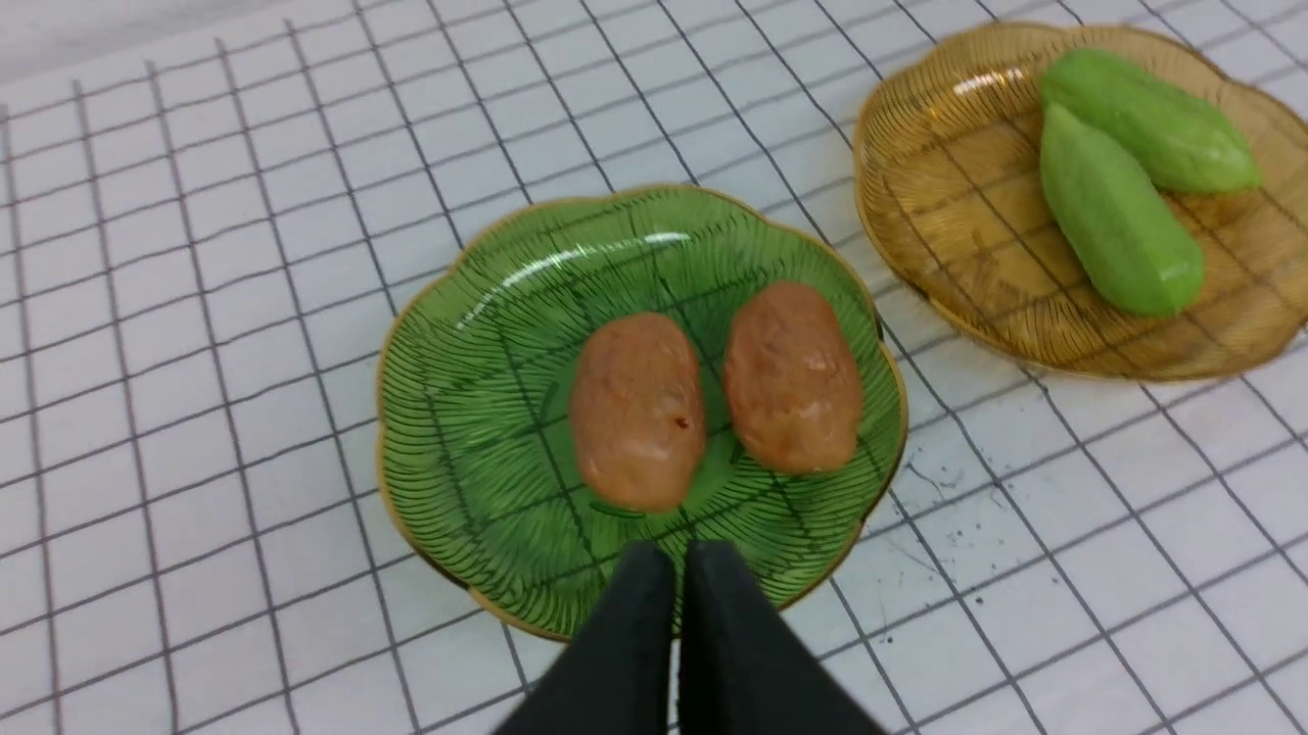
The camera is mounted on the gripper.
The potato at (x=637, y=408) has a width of 61 mm.
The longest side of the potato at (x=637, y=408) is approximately 90 mm.
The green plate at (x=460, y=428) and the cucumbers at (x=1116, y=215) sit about 348 mm from each other.
